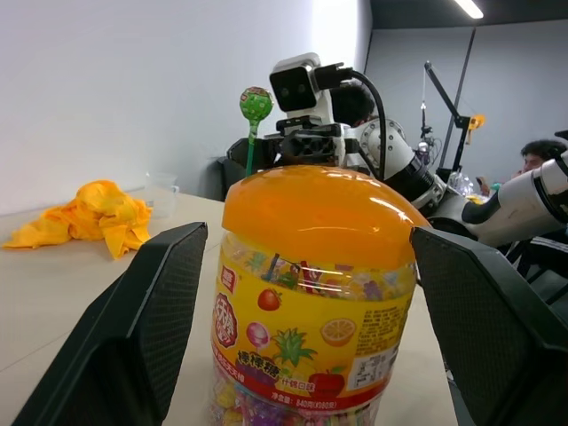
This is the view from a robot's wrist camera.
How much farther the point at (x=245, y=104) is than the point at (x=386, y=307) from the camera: 8.6cm.
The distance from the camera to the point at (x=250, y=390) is 18.1cm.
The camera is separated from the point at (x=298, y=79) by 28.8cm.
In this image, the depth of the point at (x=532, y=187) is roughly 35.3cm.
